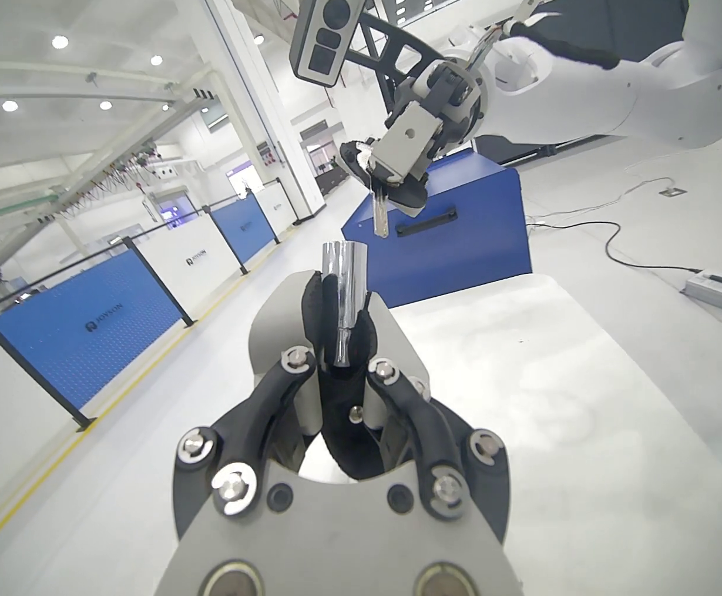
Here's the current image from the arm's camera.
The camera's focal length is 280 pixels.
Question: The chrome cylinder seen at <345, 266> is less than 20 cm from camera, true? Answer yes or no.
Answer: Yes

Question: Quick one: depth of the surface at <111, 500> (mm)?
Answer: 1286 mm

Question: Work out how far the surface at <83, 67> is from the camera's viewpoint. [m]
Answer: 3.111 m

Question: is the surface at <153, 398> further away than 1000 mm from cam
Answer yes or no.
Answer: Yes

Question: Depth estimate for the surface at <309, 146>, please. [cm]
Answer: 671.6 cm

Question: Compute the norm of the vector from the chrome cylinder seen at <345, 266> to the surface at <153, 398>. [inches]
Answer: 106.2 in

